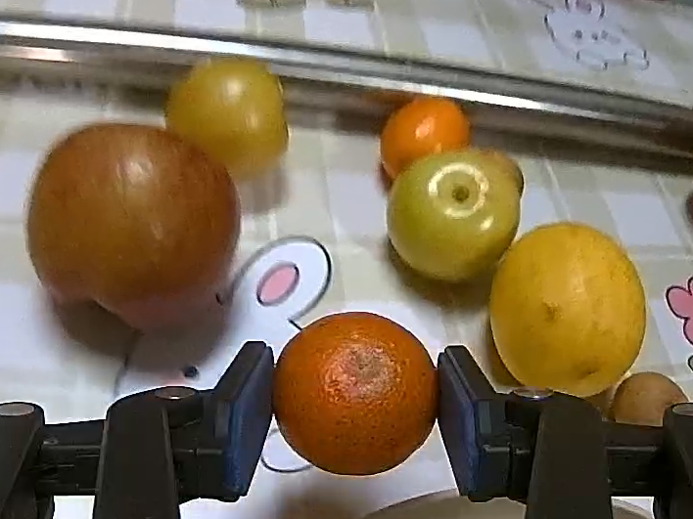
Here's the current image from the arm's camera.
Q: For an observer opposite the camera and looking at it, does the big brown-red fruit near column 132, row 222 appear to the left of the lemon?
A: no
Q: A scan reads the image's pixels row by row starting from the top. Which does it reach first, the lemon or the yellow plum?
A: the yellow plum
Q: If a scanner moves across this frame right to left, which of the tangerine near column 356, row 393 or the yellow plum gets scanned earlier?
A: the tangerine
Q: Scanning the photo from top to bottom, which of the yellow plum or the big brown-red fruit near column 132, row 222 would you reach first?
A: the yellow plum
Q: Reading the image from right to left, which do you come to first, the tangerine near column 356, row 393 or the small brown fruit near column 648, row 400?
A: the small brown fruit
Q: If you subtract the horizontal image position of the green apple from that of the big brown-red fruit near column 132, row 222, measured from the left edge, is the result positive?
A: no
